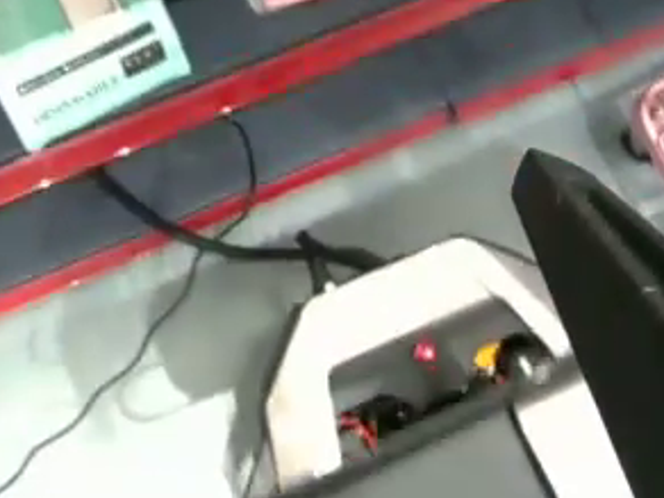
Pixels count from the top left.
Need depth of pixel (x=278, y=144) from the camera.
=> Depth: 1092 mm.
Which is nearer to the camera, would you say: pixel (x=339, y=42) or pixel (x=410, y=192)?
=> pixel (x=339, y=42)
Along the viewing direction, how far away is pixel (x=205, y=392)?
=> Pixel (x=205, y=392) sits about 1167 mm away.
